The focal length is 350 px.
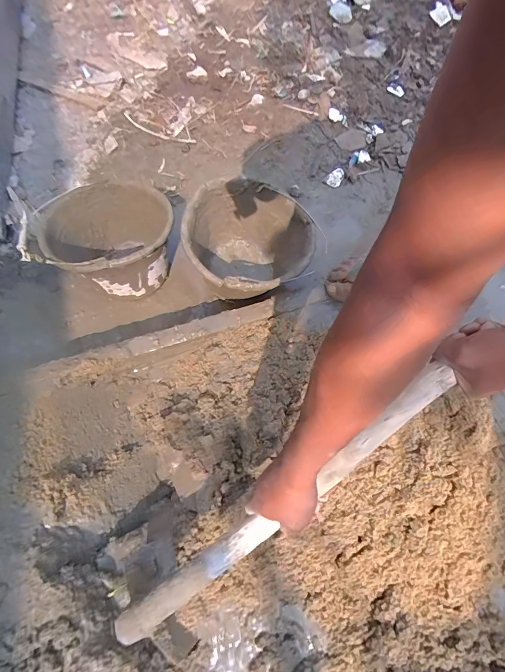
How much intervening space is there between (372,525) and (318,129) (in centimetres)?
119.0

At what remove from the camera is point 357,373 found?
0.31m

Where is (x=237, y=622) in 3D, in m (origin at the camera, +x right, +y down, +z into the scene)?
(-0.026, 0.497, 0.612)

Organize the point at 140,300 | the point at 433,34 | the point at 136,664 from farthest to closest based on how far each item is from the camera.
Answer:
the point at 433,34 > the point at 140,300 > the point at 136,664

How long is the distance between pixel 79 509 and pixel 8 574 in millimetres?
139

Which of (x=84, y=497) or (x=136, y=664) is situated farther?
(x=84, y=497)

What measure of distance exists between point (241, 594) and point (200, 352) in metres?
0.47

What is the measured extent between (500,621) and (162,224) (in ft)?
3.73

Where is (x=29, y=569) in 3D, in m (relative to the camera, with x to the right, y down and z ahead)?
(-0.391, 0.409, 0.619)

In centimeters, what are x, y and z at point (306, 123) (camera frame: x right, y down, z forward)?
(18.6, -73.1, 121.1)

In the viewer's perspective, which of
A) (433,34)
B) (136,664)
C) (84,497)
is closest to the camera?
(136,664)

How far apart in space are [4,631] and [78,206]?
845 mm

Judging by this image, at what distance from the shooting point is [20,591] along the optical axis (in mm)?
604

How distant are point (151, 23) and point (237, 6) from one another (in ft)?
1.18

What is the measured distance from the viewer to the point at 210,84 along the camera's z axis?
125.1 cm

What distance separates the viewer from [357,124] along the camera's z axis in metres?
1.22

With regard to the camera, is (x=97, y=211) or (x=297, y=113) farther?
(x=297, y=113)

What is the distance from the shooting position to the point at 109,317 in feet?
3.09

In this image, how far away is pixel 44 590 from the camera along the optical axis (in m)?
0.60

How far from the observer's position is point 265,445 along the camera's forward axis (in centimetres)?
63.4

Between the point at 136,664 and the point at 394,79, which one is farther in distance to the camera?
the point at 394,79

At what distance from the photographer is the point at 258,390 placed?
28.49 inches

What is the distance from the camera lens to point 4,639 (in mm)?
576
